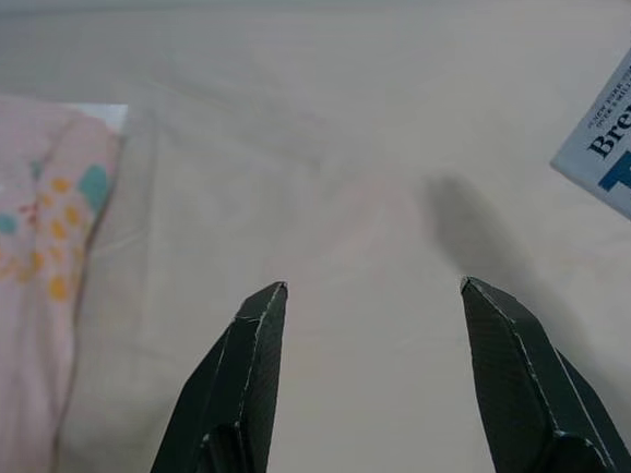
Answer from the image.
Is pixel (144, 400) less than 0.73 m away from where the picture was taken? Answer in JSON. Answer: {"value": true}
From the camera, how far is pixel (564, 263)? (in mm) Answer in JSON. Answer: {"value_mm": 384}
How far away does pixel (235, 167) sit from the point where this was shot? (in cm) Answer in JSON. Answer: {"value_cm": 48.2}
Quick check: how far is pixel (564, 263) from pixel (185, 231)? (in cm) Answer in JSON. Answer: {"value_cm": 34.5}
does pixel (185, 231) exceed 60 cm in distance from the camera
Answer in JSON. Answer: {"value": false}
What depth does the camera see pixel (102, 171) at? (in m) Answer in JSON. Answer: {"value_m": 0.408}
